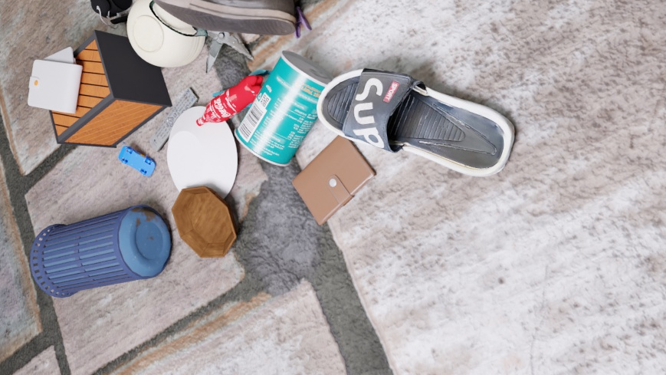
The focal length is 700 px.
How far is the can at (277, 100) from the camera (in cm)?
106.2
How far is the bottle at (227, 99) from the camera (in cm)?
114.1
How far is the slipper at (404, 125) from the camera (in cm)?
92.7
